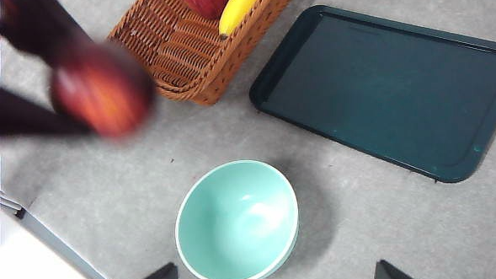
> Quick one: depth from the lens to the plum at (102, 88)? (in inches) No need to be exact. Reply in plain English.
The depth is 7 in.
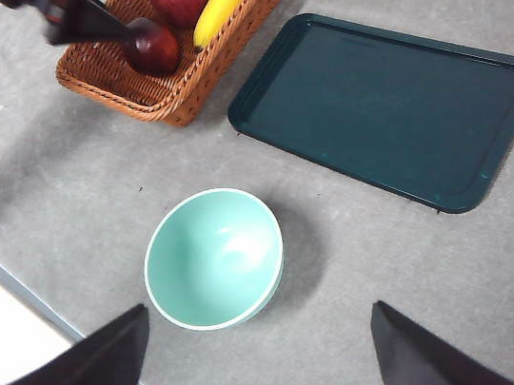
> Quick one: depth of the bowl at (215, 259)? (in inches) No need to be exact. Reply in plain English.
The depth is 15 in.
